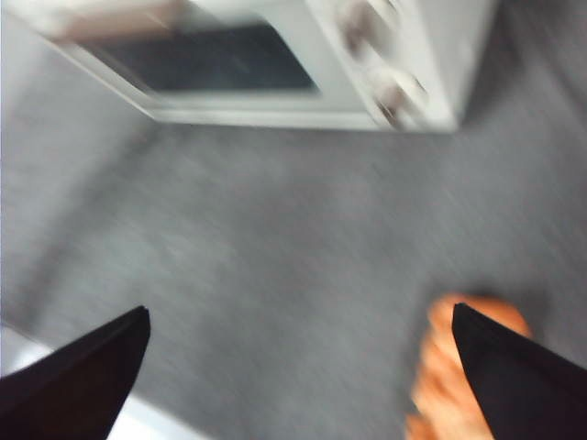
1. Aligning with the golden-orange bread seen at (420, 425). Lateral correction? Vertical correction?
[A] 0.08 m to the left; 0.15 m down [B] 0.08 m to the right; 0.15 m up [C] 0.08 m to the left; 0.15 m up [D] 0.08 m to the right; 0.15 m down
[D] 0.08 m to the right; 0.15 m down
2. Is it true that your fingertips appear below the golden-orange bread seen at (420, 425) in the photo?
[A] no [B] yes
[A] no
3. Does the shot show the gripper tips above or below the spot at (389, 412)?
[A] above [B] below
[A] above
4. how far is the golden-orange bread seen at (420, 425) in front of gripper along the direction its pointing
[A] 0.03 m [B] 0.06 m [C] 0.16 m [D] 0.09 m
[D] 0.09 m
